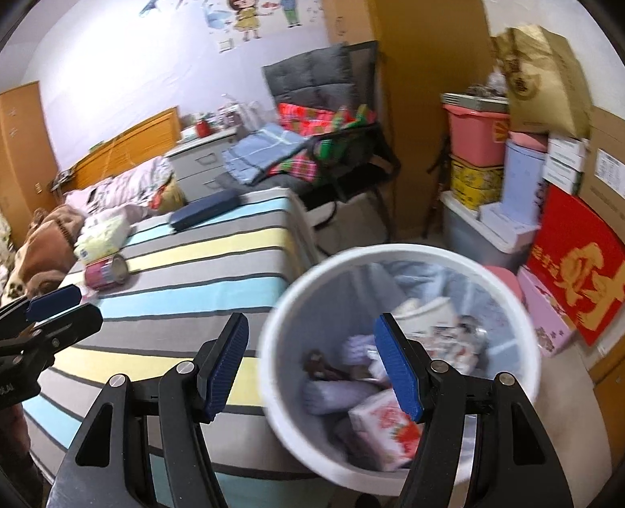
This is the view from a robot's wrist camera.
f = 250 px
Q1. is pixel (185, 102) behind pixel (220, 133) depth-wise
A1. yes

Q2. How far is pixel (183, 174) from me, looking through this camera? Roughly is fine.
A2. 1072 mm

Q3. What is the direct line distance between pixel (454, 298) and pixel (183, 174)? Roughly is fine.
A3. 1242 mm

Q4. Tell me the distance between pixel (225, 391) and pixel (480, 135). Roughly is fine.
A4. 876 mm

Q5. How far is pixel (185, 102) located from pixel (423, 217)? Roughly is fine.
A5. 1528 mm

Q6. How far off is pixel (480, 135) from whoever took this picture? Roughly is fine.
A6. 589 mm

Q7. the depth at pixel (423, 217)? Roughly is fine.
A7. 998 mm

Q8. Need depth of pixel (225, 391) from the camera. Roughly is fine.
A8. 75 mm

